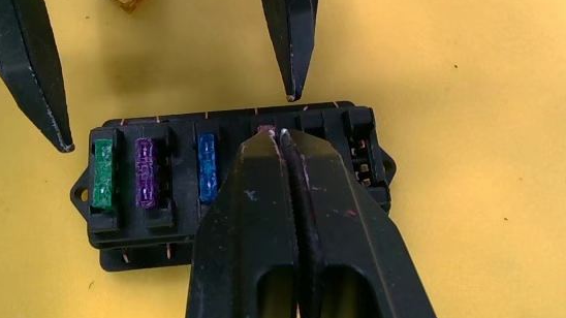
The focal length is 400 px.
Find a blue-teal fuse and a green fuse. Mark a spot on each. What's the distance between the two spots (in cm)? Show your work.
Blue-teal fuse: pixel (206, 140), depth ≈ 12.8 cm
Green fuse: pixel (102, 193), depth ≈ 11.9 cm
Gap across the image ≈ 3.4 cm
Depth gap = 12.8 - 11.9 = 0.9 cm
Straight-line distance = sqrt(gap across the image^2 + depth gap^2) = sqrt(3.4^2 + 0.9^2) = 3.5 cm
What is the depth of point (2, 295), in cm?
13.3
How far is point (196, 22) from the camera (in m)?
0.167
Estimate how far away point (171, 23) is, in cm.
16.7
